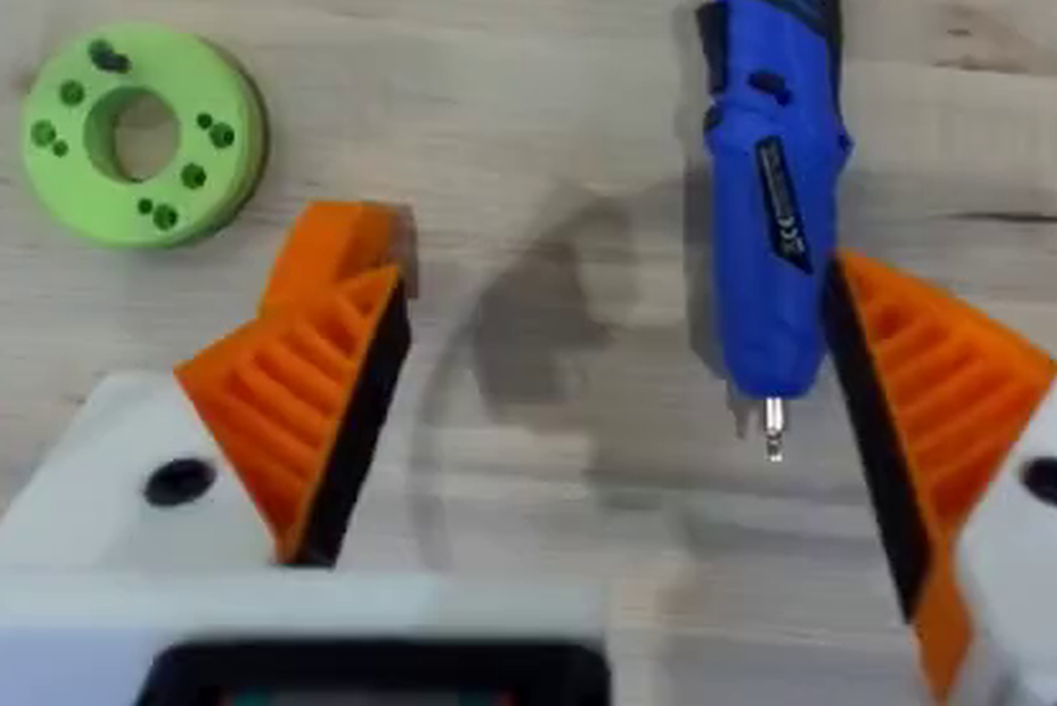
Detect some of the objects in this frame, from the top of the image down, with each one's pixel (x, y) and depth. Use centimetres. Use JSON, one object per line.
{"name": "black object", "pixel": [711, 21], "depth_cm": 35.6}
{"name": "green plastic ring", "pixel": [72, 105], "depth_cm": 36.5}
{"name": "black object", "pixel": [788, 235], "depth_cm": 33.4}

